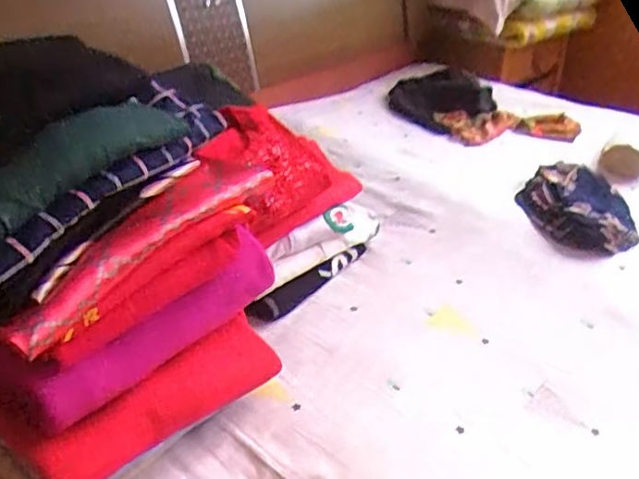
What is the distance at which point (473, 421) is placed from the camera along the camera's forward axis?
653mm

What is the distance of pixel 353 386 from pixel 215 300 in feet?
0.643

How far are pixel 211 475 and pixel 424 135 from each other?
941 millimetres

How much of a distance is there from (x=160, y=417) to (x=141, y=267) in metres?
0.150

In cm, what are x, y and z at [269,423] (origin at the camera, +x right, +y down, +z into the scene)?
(-5.4, 20.3, 64.6)

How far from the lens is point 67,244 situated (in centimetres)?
51.7

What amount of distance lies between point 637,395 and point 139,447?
555mm

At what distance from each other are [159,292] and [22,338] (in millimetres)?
134

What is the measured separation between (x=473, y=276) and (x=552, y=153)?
0.502 meters

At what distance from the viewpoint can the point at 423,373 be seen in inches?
28.00

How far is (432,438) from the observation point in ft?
2.074

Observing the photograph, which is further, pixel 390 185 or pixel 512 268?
pixel 390 185

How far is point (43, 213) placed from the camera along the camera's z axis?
506 mm

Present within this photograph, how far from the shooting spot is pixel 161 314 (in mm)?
586

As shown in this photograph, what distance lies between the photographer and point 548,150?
123.5 cm

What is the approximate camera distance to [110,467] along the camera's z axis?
0.535 meters

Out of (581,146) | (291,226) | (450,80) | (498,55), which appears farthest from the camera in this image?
(498,55)

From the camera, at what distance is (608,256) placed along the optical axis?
2.818 feet

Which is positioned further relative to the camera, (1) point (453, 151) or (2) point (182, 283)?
(1) point (453, 151)

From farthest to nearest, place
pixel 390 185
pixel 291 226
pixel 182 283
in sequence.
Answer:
pixel 390 185 → pixel 291 226 → pixel 182 283

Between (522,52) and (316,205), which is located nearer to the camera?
(316,205)

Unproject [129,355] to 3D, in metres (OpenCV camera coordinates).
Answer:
(-0.185, 0.113, 0.584)

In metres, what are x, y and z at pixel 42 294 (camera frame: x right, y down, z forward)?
(-0.228, 0.045, 0.498)
